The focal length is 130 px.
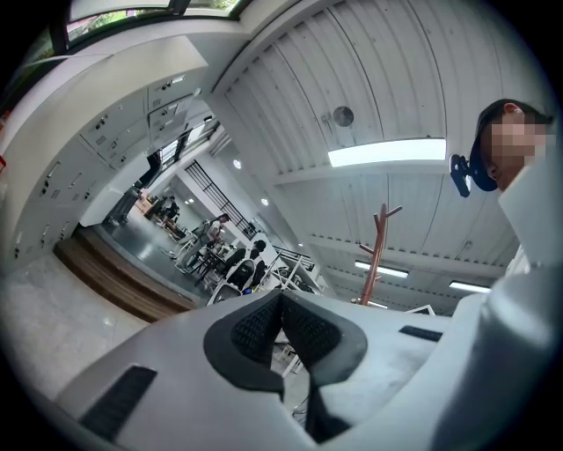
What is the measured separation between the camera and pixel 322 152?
5.853 feet

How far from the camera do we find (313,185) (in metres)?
2.383

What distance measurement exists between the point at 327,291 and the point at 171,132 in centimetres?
639.6

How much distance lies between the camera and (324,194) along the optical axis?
2.399 m

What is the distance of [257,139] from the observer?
7.210 feet

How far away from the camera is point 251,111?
5.800 feet

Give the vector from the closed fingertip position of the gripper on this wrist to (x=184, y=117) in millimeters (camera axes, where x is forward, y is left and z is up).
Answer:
(899, 1057, 1225)

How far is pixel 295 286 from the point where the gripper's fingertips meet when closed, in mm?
2960

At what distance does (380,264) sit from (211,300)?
3.611 m

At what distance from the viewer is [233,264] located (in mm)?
1881

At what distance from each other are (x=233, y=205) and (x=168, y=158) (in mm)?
3405

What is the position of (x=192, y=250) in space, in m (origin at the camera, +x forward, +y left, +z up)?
(2.485, 1.879, -0.523)

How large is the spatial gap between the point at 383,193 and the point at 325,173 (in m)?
0.935

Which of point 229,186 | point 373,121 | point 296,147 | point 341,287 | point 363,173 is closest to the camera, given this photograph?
point 373,121

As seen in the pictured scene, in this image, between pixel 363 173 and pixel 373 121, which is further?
pixel 363 173

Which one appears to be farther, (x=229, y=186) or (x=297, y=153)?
(x=229, y=186)

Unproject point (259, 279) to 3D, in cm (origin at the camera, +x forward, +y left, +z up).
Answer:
(187.6, 31.6, -79.6)

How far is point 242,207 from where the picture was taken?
6.114 m

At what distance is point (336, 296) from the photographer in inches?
200.89

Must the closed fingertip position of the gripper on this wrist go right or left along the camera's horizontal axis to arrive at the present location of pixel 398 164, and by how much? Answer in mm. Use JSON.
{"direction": "right", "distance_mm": 1288}

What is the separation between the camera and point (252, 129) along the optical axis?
205.6 cm

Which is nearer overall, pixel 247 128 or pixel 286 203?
pixel 247 128

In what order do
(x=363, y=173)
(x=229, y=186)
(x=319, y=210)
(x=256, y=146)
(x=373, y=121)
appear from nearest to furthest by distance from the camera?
1. (x=373, y=121)
2. (x=363, y=173)
3. (x=256, y=146)
4. (x=319, y=210)
5. (x=229, y=186)

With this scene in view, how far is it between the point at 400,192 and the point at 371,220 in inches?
31.24

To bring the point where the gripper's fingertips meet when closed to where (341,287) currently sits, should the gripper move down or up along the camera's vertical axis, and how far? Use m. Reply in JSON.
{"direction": "down", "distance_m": 2.502}

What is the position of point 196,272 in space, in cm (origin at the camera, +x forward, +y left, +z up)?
(306.5, 223.1, -123.4)

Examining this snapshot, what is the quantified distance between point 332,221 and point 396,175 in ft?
5.379
